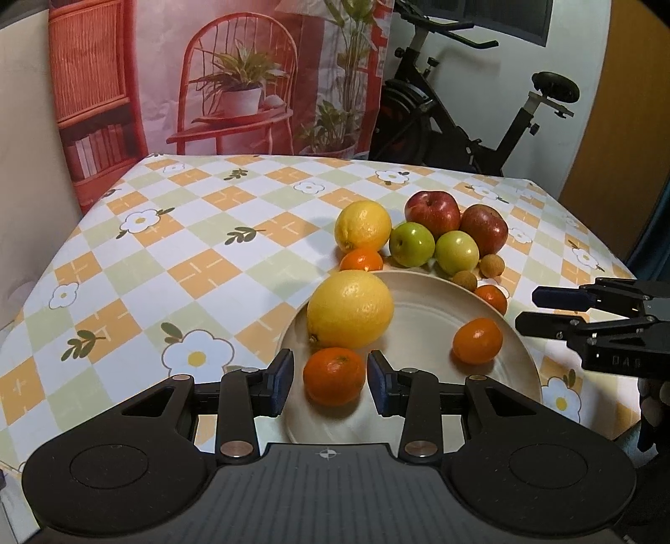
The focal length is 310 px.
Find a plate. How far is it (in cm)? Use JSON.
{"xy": [431, 306], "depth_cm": 26.8}
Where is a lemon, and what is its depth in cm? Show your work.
Location: (350, 310)
Opposite edges: (307, 306), (393, 312)
Size in the image = sqrt((393 - 307)^2 + (312 - 306)^2) = 86 px
True size ≈ 6.0 cm
Depth = focal length * true size / size in the image = 310 * 6.0 / 86 = 21.6 cm
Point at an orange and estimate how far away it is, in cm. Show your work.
Location: (333, 375)
Opposite edges: (334, 347), (334, 406)
Size in the image = 406 - 347 = 59 px
True size ≈ 3.5 cm
Depth = focal length * true size / size in the image = 310 * 3.5 / 59 = 18.4 cm
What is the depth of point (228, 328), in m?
0.241
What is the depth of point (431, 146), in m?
1.312
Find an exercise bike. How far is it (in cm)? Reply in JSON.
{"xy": [405, 138], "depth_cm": 134.0}
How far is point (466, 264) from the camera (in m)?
0.292
